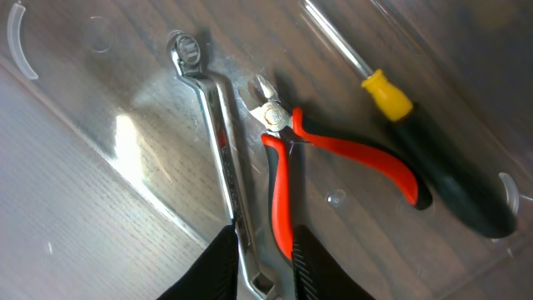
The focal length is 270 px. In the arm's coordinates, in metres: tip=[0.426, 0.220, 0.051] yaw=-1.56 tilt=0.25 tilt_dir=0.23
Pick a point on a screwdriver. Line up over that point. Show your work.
Screwdriver: at (433, 180)
Going straight down, the gripper lands at: (269, 196)
Error right in the picture: about 0.080 m
Error up in the picture: about 0.013 m
Picture right, in the arm's axes = (cos(yaw), sin(yaw)) = (cos(-1.56), sin(-1.56)) = (0.011, -1.000)
Picture up, in the arm's axes = (-sin(yaw), cos(yaw)) = (1.000, 0.011)
Move = error right * picture right + error up * picture up = 0.080 * (0.011, -1.000) + 0.013 * (1.000, 0.011) = (0.014, -0.080) m
New position = tip + move = (0.426, 0.220) + (0.014, -0.080) = (0.440, 0.140) m
Distance to move = sqrt(0.014^2 + (-0.080)^2) = 0.081 m
Already lined up (within 0.02 m)? 0.081 >= 0.02, so no
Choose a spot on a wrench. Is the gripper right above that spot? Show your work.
Wrench: at (218, 142)
Going straight down, the gripper lands at: (269, 196)
Error right in the picture: about -0.029 m
Error up in the picture: about 0.028 m
Picture right, in the arm's axes = (cos(yaw), sin(yaw)) = (cos(-1.56), sin(-1.56)) = (0.011, -1.000)
Picture up, in the arm's axes = (-sin(yaw), cos(yaw)) = (1.000, 0.011)
Move = error right * picture right + error up * picture up = -0.029 * (0.011, -1.000) + 0.028 * (1.000, 0.011) = (0.028, 0.029) m
New position = tip + move = (0.426, 0.220) + (0.028, 0.029) = (0.454, 0.249) m
Distance to move = sqrt(0.028^2 + 0.029^2) = 0.040 m
Lined up (within 0.02 m)? 0.040 >= 0.02, so no
